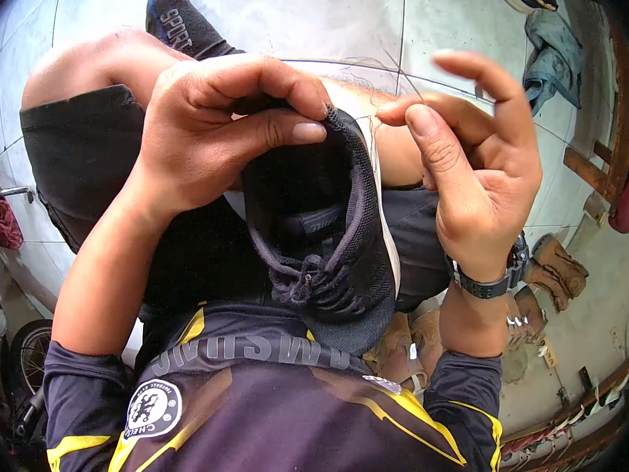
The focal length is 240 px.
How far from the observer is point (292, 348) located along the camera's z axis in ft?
0.743

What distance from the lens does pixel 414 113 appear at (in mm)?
110

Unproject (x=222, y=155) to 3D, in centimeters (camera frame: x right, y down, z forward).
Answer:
(-4.7, -4.1, 11.2)

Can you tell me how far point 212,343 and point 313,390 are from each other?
0.106 m

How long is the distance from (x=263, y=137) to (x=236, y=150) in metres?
0.016

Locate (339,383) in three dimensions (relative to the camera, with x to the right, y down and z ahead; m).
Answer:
(0.022, 0.123, 0.175)

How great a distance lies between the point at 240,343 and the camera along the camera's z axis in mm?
213

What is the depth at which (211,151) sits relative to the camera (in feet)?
0.360

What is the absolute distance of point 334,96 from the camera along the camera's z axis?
0.677ft

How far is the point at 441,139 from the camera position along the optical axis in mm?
108

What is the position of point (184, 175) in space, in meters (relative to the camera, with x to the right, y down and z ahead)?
(-0.069, -0.032, 0.113)

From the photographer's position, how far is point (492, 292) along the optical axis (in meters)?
0.148

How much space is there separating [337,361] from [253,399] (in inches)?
4.34

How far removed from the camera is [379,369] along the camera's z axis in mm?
539

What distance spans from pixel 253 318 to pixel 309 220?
0.137 metres

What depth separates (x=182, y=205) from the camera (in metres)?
0.128
